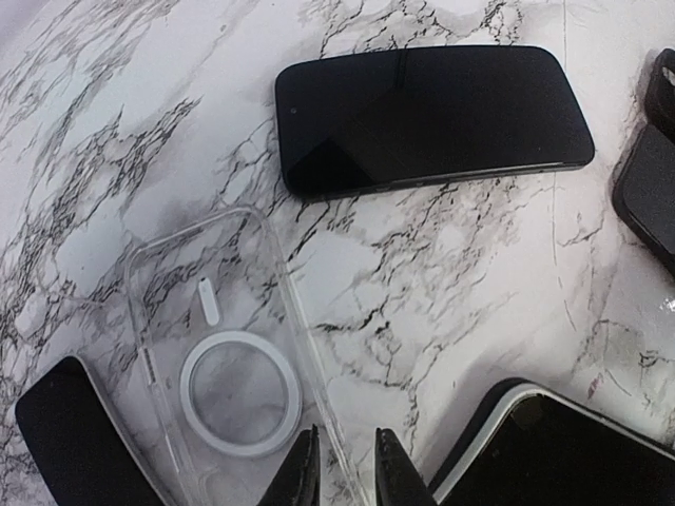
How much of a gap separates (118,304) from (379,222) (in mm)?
132

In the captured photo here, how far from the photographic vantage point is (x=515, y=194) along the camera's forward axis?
14.2cm

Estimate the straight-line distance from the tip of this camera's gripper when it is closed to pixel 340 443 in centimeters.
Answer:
4.5

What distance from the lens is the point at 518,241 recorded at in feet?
0.455

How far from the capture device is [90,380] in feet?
0.450

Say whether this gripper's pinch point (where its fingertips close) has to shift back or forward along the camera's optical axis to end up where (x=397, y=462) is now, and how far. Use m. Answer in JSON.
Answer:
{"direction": "back", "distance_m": 0.020}

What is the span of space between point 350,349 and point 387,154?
81 mm

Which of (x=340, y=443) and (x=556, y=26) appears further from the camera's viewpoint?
(x=556, y=26)

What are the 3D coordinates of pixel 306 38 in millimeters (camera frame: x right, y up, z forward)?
(-21, 121, 167)

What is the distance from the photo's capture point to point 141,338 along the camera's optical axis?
0.148 meters

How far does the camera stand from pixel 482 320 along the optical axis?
0.135 metres

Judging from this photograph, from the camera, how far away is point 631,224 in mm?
130

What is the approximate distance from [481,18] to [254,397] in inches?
8.98

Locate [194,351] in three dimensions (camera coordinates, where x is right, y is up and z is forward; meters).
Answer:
(-0.066, -0.040, 0.143)

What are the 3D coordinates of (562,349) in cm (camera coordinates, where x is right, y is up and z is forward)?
(9.3, -3.8, 12.9)

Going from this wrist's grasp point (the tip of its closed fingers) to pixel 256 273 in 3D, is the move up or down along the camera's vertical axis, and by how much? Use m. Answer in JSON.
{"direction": "up", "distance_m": 0.048}

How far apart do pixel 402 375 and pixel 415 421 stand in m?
0.020

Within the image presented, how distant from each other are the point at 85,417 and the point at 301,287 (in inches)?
5.09

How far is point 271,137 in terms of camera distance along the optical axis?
15.8 cm

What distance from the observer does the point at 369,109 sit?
0.146 metres

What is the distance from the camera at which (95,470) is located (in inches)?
4.91

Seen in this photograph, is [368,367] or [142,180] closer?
[368,367]

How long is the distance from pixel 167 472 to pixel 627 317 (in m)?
0.228

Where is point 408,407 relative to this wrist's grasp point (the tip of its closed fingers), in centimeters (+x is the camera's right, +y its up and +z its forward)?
(2.5, -0.5, 3.9)

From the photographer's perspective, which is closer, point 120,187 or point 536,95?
point 536,95
